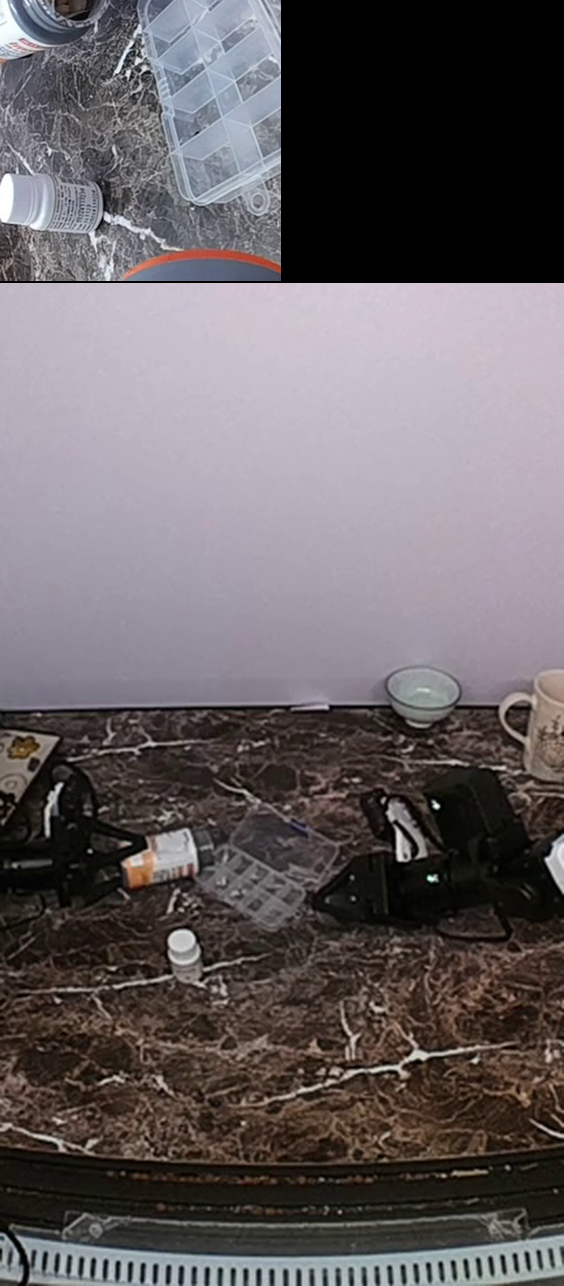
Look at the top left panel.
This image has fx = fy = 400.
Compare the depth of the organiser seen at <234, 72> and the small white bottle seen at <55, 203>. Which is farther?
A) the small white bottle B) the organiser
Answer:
A)
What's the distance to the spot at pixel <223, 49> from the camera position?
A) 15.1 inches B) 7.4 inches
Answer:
B)
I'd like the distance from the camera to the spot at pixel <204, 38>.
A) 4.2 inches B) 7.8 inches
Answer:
B)
